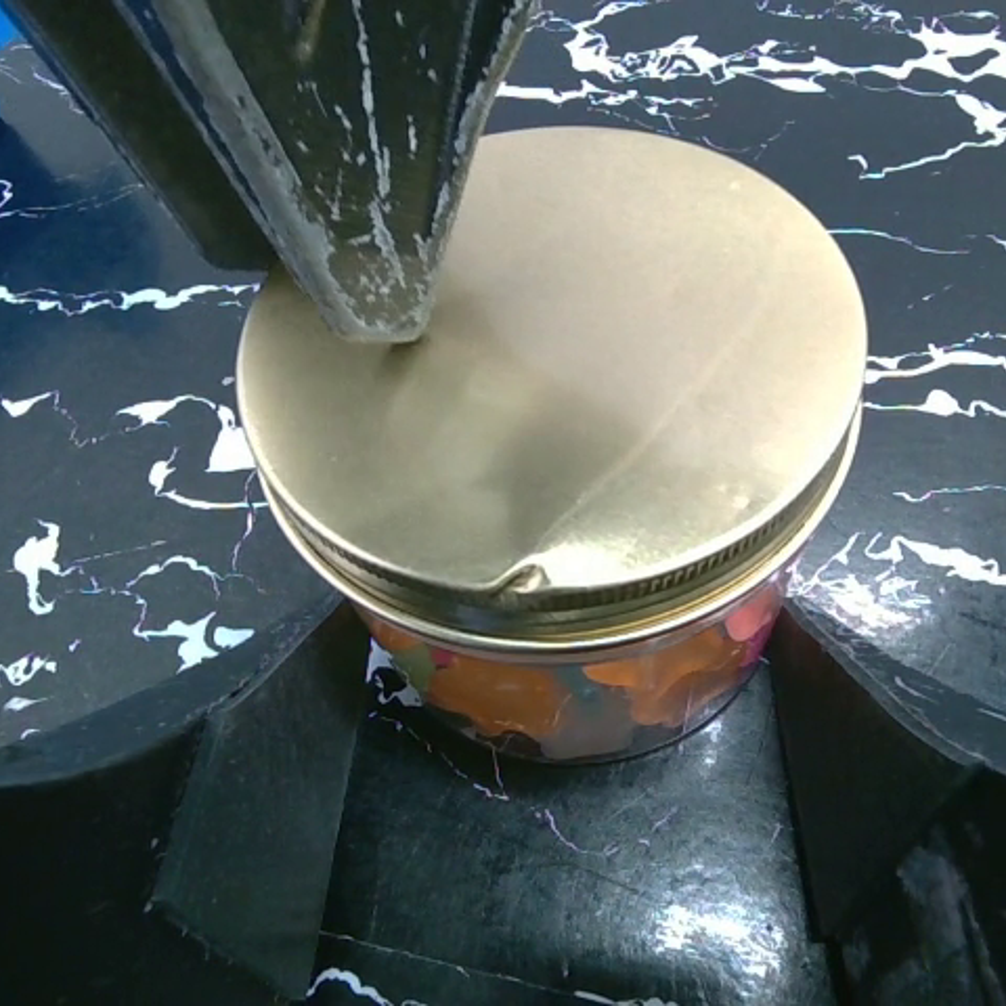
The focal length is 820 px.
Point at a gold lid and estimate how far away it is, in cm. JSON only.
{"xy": [613, 430], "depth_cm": 9.5}
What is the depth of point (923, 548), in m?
0.162
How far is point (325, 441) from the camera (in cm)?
9.7
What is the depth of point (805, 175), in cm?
22.4
